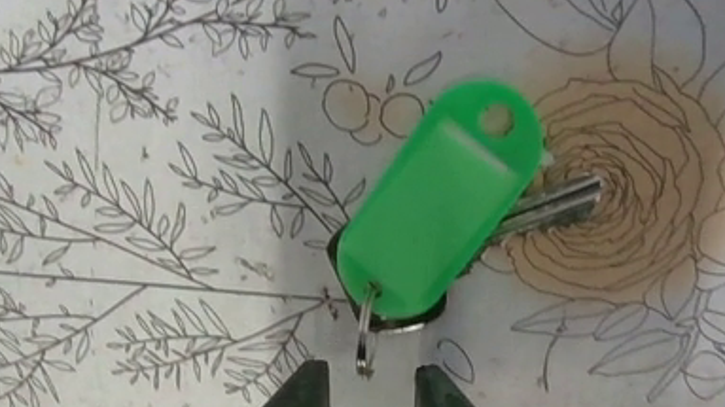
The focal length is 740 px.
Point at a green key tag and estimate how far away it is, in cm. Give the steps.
Location: (457, 176)
Endpoints: (373, 295), (517, 93)
Size in the image = √((517 − 373)² + (295 − 93)²) = 248 px
Actual size ≈ 4.5 cm
Distance = focal length × actual size / size in the image = 740 × 4.5 / 248 = 13.4 cm
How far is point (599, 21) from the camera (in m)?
0.122
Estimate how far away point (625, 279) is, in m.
0.136
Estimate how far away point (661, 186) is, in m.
0.129
